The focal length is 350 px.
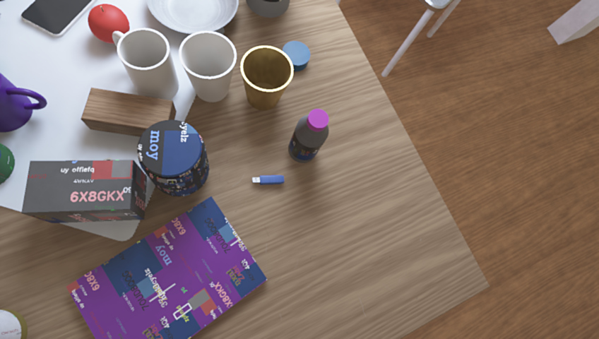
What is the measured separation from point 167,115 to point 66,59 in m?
0.212

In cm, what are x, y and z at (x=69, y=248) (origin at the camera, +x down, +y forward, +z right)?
(11.2, 49.3, -32.8)

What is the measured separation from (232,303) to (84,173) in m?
0.267

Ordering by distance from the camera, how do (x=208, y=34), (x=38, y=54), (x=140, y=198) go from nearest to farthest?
(x=140, y=198)
(x=208, y=34)
(x=38, y=54)

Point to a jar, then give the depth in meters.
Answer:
(174, 157), 0.454 meters

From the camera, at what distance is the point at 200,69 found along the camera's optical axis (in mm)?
591

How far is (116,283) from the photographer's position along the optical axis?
477 millimetres

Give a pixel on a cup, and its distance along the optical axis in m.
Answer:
[265,75], 0.610 m

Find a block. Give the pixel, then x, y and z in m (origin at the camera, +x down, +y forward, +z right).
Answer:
[124,111], at (-0.088, 0.525, -0.266)

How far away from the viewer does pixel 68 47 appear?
58.2 cm

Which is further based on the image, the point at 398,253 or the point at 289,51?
the point at 289,51

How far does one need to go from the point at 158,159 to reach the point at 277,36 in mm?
356

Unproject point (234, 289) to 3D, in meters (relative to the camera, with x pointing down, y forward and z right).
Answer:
(0.175, 0.502, -0.094)

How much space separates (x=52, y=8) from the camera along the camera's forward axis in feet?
1.934

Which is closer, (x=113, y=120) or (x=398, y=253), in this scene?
(x=113, y=120)

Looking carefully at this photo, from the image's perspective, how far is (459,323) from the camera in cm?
136.9

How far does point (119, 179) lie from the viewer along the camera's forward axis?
0.456 meters

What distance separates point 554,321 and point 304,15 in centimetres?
160.4

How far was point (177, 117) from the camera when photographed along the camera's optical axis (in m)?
0.579

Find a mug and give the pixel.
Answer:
[146, 55]

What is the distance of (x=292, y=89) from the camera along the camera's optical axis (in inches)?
25.10
